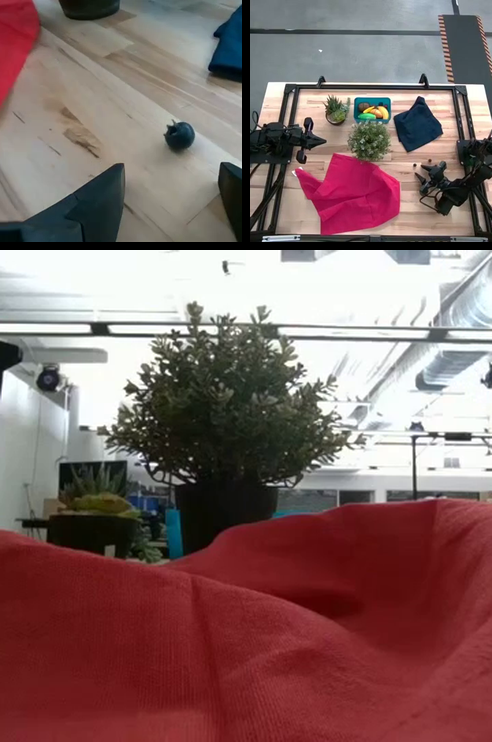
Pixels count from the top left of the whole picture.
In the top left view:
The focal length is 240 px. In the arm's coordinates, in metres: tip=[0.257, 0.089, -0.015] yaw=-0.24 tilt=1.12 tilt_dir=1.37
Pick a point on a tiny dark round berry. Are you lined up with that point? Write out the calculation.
Tiny dark round berry: pixel (179, 137)
Where the gripper would land, going straight down: (176, 179)
Error right in the picture ≈ 0.003 m
Error up in the picture ≈ 0.017 m
Picture right, in the arm's axes = (cos(yaw), sin(yaw)) = (cos(-0.24), sin(-0.24)) = (0.971, -0.238)
Picture up, in the arm's axes = (-sin(yaw), cos(yaw)) = (0.238, 0.971)
Move = error right * picture right + error up * picture up = 0.003 * (0.971, -0.238) + 0.017 * (0.238, 0.971) = (0.007, 0.016) m
Goal = tip + move = (0.257, 0.089) + (0.007, 0.016) = (0.264, 0.105) m
Distance to move = sqrt(0.007^2 + 0.016^2) = 0.017 m
Lined up (within 0.02 m)? 0.017 < 0.02, so yes
